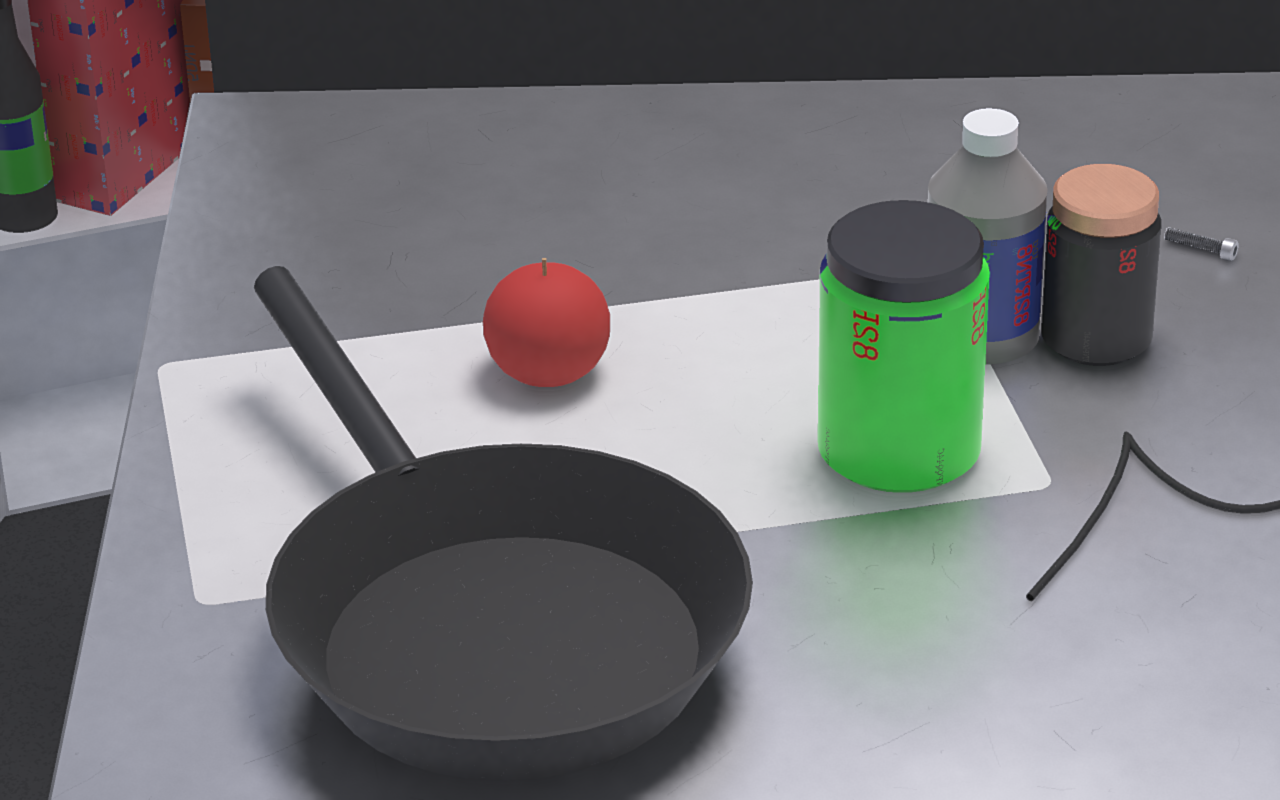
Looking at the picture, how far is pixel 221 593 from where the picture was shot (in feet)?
5.80

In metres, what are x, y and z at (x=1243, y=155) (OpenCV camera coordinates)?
(0.370, -0.150, 2.115)

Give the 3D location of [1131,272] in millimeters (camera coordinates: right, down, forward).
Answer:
(269, -70, 1888)

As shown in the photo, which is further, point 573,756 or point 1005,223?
point 1005,223

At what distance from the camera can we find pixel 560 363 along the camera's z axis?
1.89 m

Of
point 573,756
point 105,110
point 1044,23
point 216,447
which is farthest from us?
point 105,110

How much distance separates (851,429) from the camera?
1812 mm

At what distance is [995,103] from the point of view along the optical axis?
7.132 ft

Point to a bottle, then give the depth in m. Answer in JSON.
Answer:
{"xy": [1004, 224], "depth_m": 1.879}

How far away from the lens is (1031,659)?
1.71m

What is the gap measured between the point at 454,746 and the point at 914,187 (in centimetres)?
61.7

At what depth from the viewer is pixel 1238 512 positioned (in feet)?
5.93

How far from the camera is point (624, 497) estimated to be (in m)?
1.78

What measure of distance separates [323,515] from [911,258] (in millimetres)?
328

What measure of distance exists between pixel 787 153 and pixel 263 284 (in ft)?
1.30

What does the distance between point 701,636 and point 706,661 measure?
1.44 inches

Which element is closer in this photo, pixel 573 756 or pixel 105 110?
pixel 573 756

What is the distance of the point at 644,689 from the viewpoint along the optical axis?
169.1 cm

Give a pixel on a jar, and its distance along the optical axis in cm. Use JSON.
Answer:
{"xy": [1101, 264], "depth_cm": 188.2}
